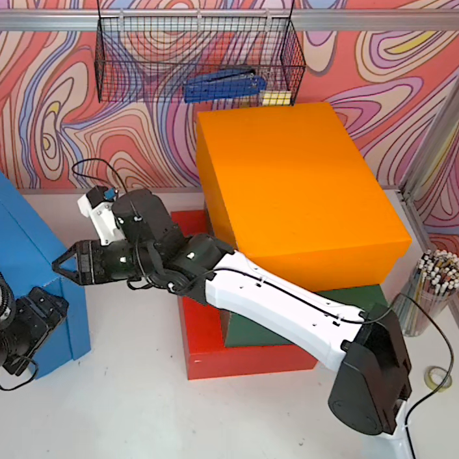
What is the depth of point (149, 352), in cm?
95.1
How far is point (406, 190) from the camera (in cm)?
124.9
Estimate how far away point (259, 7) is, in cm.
92.2
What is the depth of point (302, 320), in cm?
53.7
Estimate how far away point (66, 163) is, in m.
1.21
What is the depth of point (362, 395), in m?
0.49
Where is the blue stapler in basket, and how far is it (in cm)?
(206, 87), 83.0 cm
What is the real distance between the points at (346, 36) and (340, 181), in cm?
39.4
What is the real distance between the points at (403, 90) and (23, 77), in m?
0.83
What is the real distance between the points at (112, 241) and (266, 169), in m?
0.28
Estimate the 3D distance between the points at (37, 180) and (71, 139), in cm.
16.4
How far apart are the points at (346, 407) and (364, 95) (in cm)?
76.7
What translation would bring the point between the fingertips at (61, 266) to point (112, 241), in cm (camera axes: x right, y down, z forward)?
8.8, -4.1, -5.5
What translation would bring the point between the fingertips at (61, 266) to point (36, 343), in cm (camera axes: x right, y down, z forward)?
-1.7, 10.4, -8.8
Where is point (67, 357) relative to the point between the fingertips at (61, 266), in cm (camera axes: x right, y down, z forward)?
-1.5, 17.8, 12.4
